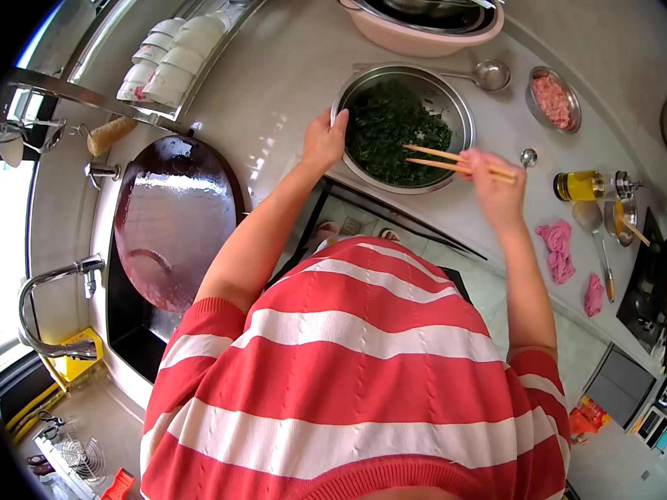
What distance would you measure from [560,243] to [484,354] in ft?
1.40

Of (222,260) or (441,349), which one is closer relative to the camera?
(441,349)

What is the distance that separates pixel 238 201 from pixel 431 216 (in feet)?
1.17

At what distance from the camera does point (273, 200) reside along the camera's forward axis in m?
0.33

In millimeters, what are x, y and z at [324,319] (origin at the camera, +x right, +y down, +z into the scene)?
(-7, 54, 195)

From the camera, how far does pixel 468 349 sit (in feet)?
0.61

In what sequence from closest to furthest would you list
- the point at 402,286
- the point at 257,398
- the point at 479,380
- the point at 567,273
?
the point at 257,398 → the point at 479,380 → the point at 402,286 → the point at 567,273

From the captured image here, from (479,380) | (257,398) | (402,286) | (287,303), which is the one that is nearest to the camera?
(257,398)

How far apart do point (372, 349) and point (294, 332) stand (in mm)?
62

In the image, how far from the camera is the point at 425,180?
409mm

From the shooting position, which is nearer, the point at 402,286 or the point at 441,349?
the point at 441,349

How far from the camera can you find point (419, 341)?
188 millimetres

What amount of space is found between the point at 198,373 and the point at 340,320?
4.72 inches

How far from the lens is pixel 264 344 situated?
17.0 cm

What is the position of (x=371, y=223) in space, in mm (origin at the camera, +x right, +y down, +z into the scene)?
(188, -132, 1253)

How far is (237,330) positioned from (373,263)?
6.81 inches

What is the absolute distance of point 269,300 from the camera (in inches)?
8.54

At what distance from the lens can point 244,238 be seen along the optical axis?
0.30 meters

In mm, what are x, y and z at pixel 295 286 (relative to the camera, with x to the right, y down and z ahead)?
(-35, 33, 231)

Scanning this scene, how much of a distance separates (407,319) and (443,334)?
0.124ft

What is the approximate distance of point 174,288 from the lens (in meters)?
0.46

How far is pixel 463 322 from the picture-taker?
20.8cm
